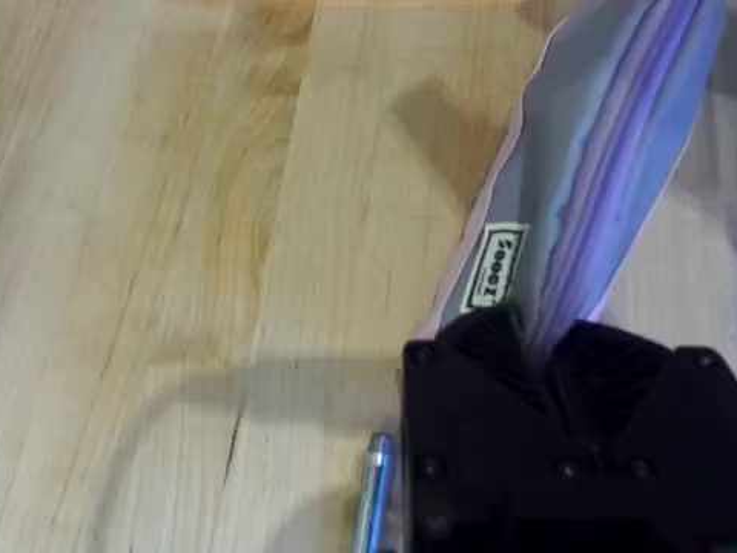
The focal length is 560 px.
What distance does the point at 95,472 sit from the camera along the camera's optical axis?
251mm

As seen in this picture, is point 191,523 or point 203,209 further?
point 203,209

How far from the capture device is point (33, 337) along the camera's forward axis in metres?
0.270

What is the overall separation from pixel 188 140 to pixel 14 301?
11.5 centimetres

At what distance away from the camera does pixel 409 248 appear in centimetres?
27.8

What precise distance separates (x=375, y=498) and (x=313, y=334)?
7.9 cm

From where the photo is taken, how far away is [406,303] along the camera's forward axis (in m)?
0.270

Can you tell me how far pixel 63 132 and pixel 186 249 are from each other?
3.82 inches

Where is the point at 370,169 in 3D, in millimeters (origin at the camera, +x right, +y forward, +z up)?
(1, 293, 56)

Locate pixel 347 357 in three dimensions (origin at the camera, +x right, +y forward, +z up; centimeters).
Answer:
(-1.0, 26.3, -3.8)

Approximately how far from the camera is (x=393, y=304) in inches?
10.62

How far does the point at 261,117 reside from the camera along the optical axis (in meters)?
0.304

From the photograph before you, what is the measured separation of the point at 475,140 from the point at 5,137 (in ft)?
0.813

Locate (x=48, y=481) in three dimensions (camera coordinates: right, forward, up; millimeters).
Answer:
(-140, 250, -90)

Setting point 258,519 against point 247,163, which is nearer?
point 258,519

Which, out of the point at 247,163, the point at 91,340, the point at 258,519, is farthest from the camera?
the point at 247,163

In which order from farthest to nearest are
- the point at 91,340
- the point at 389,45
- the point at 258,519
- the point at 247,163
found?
the point at 389,45 > the point at 247,163 > the point at 91,340 > the point at 258,519

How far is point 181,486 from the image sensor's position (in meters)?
0.247

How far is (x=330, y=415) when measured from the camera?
10.03 inches

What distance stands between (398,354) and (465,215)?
0.259ft

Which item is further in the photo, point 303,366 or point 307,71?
point 307,71

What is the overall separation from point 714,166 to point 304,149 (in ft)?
0.711

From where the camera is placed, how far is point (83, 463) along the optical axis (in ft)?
0.826
